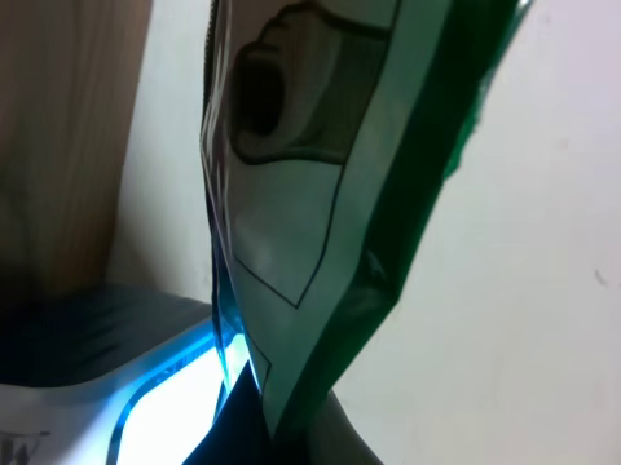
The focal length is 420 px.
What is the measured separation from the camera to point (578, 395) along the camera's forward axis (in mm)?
282

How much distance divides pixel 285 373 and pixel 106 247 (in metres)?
0.214

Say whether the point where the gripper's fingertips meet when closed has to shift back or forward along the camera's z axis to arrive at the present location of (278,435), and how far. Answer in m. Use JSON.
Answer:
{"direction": "back", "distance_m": 0.031}

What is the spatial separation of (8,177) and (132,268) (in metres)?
0.122

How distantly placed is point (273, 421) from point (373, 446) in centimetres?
24.9

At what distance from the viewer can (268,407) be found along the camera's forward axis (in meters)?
0.066

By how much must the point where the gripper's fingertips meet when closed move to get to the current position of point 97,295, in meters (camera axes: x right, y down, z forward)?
(-0.088, -0.006, 0.088)

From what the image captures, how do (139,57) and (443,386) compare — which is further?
(443,386)

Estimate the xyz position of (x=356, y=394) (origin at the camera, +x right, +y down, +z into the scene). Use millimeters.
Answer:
(29, 105, 275)

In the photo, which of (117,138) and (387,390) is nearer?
(117,138)

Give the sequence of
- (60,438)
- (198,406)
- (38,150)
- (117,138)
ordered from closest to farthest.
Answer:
(60,438)
(38,150)
(198,406)
(117,138)

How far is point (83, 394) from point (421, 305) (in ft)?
0.665

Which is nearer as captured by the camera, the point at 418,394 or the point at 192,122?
the point at 192,122

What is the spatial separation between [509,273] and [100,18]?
0.260 metres

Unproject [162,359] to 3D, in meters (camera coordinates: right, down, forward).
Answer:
(-0.052, 0.044, 0.142)

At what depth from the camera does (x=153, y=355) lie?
14.0 centimetres

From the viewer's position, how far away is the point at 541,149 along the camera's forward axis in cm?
25.3

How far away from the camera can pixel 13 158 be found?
0.141 metres

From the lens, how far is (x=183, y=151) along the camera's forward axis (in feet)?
0.800

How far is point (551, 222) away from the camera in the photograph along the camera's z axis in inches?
10.22

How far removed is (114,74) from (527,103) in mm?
227

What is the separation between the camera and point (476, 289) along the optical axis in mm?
267

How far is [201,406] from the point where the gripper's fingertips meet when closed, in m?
0.101

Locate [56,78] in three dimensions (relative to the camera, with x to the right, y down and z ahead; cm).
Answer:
(-9.9, -6.0, 15.5)

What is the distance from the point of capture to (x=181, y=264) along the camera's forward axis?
0.256 meters

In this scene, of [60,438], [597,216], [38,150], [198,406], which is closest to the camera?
[60,438]

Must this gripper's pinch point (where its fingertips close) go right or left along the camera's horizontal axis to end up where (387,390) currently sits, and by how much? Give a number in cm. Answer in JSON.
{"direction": "right", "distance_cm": 5.8}
